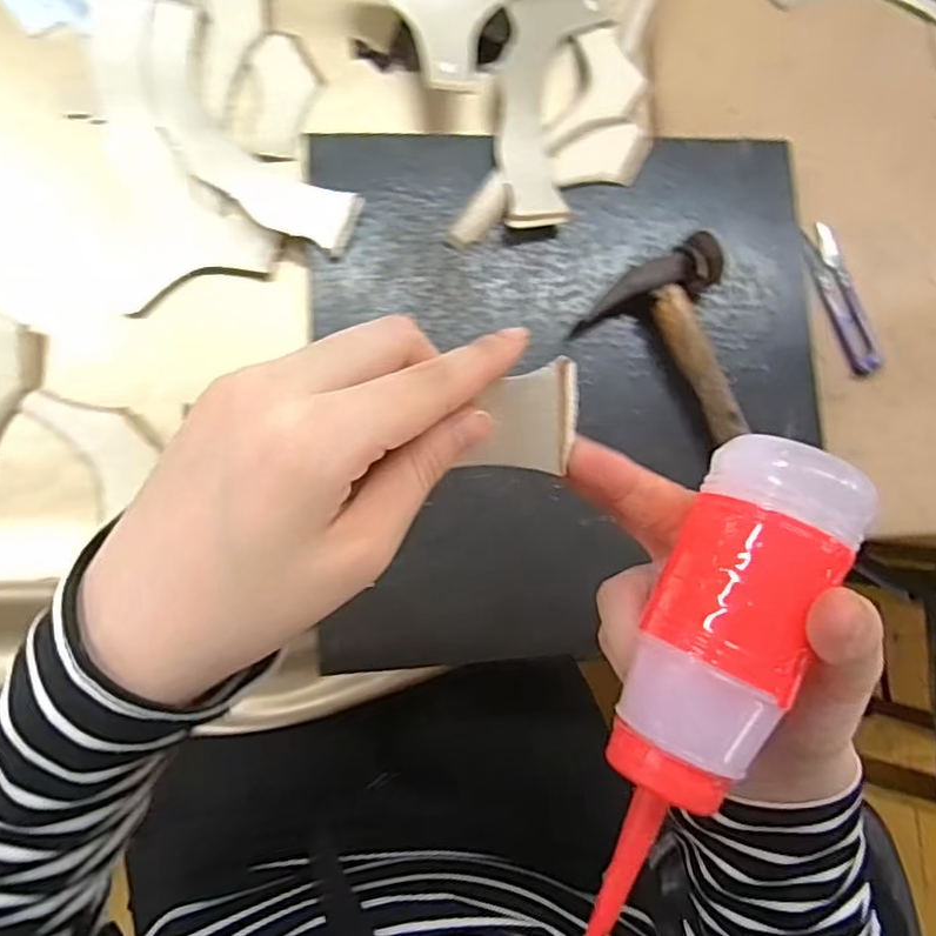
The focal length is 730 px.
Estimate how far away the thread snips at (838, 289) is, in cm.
46.8
